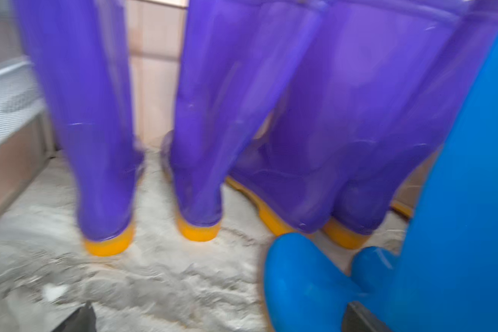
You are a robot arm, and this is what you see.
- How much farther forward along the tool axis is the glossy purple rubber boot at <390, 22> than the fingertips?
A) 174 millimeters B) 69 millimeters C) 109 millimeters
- A)
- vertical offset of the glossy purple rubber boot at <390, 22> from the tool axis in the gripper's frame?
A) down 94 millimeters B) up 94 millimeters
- B)
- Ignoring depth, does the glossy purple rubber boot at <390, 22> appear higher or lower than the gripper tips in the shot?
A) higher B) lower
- A)
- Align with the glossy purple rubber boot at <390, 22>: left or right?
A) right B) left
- A)
